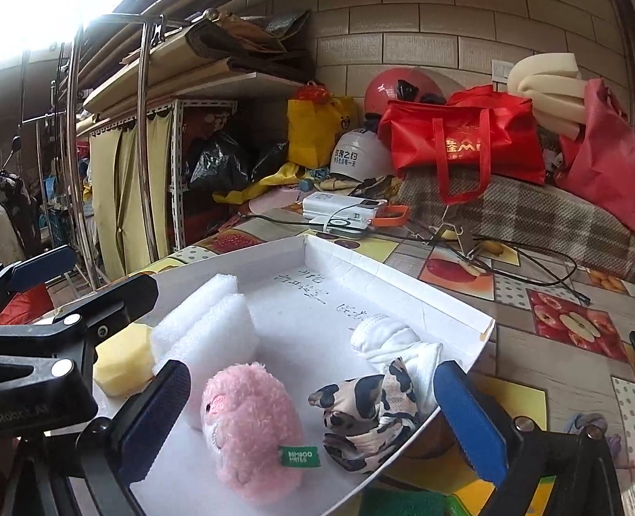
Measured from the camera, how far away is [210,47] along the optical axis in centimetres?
58.2

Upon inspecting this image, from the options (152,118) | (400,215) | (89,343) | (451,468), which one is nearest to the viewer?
(89,343)

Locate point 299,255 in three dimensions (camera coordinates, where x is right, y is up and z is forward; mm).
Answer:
(-22, 3, 365)

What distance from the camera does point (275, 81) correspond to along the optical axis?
2.395ft

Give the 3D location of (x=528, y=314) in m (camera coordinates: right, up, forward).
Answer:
(0.252, -0.062, 0.276)

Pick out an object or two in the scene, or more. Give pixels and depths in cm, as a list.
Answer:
- white shallow box (466, 316): 22.0 cm
- pink plush toy (251, 430): 10.6 cm
- leopard-print cloth (370, 411): 14.0 cm
- yellow sponge (119, 359): 15.8 cm

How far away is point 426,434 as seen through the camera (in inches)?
6.04

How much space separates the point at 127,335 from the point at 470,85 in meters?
1.066

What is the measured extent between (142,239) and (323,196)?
0.952 m

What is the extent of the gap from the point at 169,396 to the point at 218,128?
1137 mm

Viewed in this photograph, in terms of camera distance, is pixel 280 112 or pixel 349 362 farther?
pixel 280 112

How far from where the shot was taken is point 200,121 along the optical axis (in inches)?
37.47

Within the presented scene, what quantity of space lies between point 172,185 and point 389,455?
1042 mm

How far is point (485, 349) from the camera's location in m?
0.228

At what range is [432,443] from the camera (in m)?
0.147

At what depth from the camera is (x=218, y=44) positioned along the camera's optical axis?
59.5cm

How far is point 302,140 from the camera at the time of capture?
841 mm

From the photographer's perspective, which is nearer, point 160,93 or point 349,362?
point 349,362
